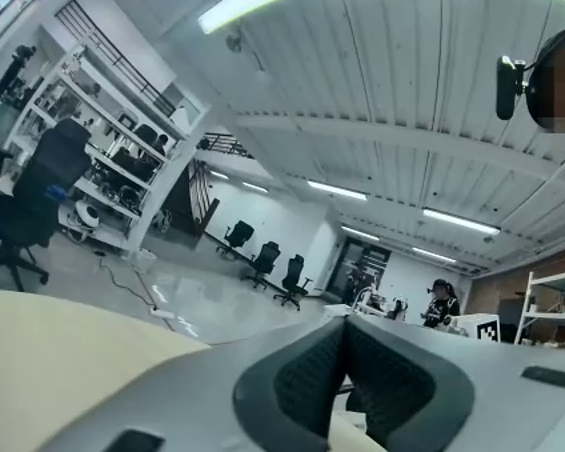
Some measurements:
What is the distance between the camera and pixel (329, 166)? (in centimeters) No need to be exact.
About 366cm from the camera.
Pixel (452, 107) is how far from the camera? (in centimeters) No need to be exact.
The depth is 123cm.
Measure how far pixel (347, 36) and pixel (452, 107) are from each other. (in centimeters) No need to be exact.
Estimated: 117cm.
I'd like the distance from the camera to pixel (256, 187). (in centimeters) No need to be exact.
633cm, roughly.
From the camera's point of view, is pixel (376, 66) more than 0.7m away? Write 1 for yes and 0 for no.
1
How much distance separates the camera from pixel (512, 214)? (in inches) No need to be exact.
About 68in.
